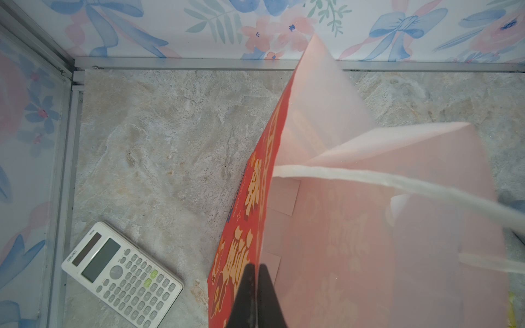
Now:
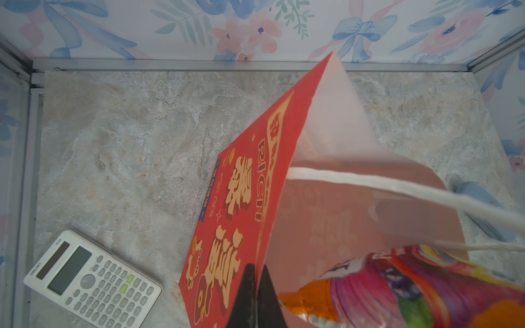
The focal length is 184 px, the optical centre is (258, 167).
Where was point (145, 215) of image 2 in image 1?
[170, 212]
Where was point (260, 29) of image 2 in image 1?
[291, 27]
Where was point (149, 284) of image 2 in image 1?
[171, 281]
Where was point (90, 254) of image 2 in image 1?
[119, 247]
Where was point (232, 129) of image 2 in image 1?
[257, 130]
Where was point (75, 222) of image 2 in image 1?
[106, 214]
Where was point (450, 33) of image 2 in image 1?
[509, 28]
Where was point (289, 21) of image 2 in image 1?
[324, 18]
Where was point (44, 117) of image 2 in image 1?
[83, 113]
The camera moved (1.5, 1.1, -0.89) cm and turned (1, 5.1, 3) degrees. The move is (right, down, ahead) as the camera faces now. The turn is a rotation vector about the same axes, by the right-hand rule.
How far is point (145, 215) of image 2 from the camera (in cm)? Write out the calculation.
Same point in image 1: (170, 212)
Lens distortion: small
Without the rotation = (170, 212) rotated by (-1, -5.1, -3) degrees = (151, 223)
Disparity in y = 223 - 215 = 8 px, too small to triangulate
Depth ≈ 31.3 cm
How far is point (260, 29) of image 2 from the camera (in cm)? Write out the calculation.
Same point in image 1: (291, 27)
Lens distortion: small, but non-square pixels can throw off triangulation
Depth ≈ 37.0 cm
